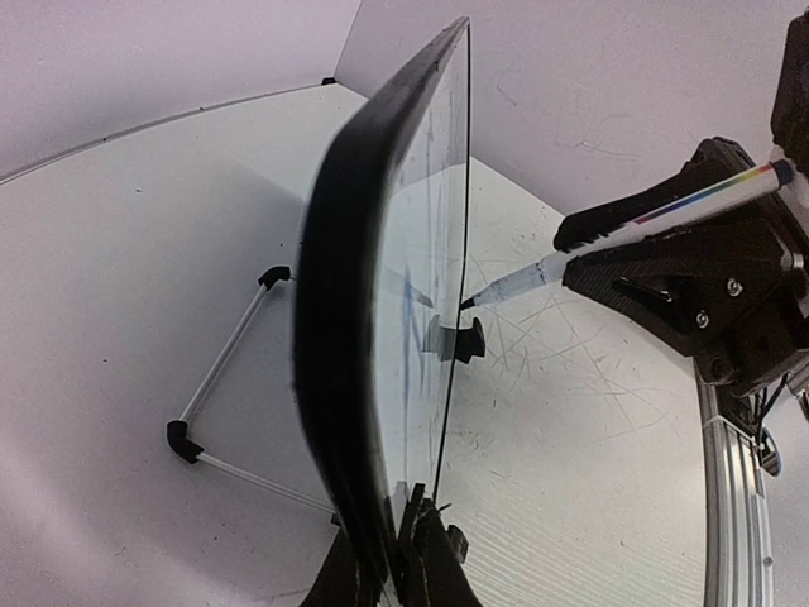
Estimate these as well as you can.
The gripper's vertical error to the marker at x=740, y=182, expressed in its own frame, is 7.4 centimetres up.
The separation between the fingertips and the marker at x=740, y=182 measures 15.1 centimetres.
